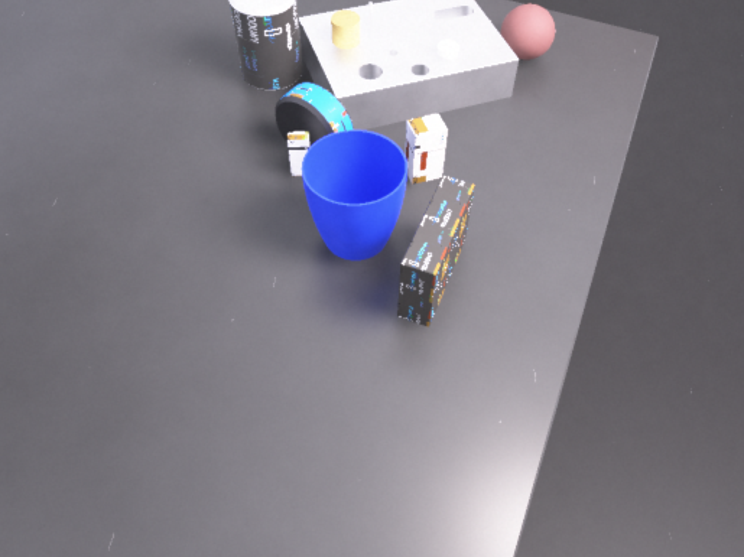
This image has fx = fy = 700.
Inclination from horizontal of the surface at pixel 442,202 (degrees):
0
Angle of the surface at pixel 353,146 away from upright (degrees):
3
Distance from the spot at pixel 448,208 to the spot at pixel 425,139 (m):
0.112
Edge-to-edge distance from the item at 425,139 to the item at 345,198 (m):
0.045
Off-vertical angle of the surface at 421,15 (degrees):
90
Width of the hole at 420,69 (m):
0.021
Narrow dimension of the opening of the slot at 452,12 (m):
0.021
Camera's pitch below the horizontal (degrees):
55
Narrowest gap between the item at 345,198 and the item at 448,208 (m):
0.026
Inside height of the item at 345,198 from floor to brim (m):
0.095
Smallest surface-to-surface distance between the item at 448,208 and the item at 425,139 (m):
0.068
